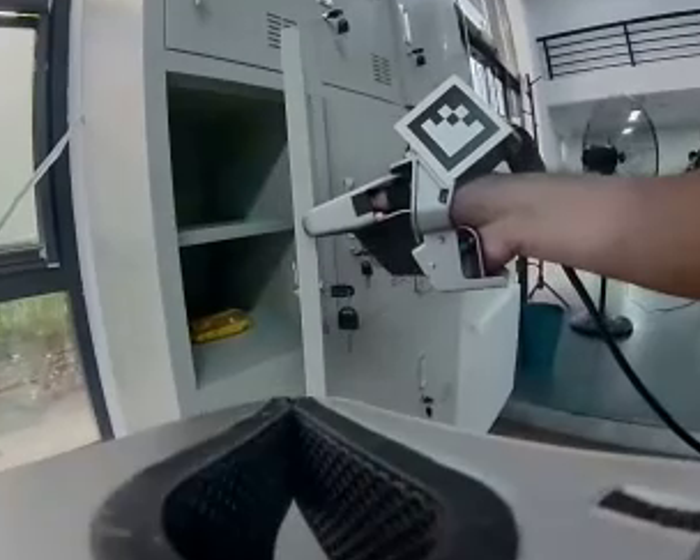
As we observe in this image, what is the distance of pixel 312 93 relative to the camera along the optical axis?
0.542 meters

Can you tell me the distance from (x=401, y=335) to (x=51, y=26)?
4.357 ft

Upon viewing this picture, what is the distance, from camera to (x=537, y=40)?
5.636 metres

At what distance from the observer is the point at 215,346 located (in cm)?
58.0

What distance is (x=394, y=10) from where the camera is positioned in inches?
28.62

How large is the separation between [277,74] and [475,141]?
379 millimetres

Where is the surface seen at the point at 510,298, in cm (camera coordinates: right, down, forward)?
(62.5, 8.0, 135.0)

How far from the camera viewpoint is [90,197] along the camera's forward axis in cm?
57.9

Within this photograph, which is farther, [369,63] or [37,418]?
[37,418]

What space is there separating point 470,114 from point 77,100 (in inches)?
38.94

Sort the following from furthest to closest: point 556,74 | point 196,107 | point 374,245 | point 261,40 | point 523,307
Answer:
point 556,74, point 523,307, point 196,107, point 261,40, point 374,245

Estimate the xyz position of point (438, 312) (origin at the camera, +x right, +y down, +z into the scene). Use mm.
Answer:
(252, 93, 1004)

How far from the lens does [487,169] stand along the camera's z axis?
0.266m

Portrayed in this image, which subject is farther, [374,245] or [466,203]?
[374,245]

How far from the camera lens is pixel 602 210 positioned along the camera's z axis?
222 millimetres

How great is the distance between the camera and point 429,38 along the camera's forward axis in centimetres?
87.1

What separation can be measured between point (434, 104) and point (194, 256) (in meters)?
0.649

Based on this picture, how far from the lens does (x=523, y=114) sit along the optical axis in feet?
17.077

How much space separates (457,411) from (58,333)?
1.355m

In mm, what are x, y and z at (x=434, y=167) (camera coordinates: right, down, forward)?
(66, -84, 256)

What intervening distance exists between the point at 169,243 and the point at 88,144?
41.9cm

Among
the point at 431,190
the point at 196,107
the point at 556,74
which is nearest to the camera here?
the point at 431,190

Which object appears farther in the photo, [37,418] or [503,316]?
[503,316]
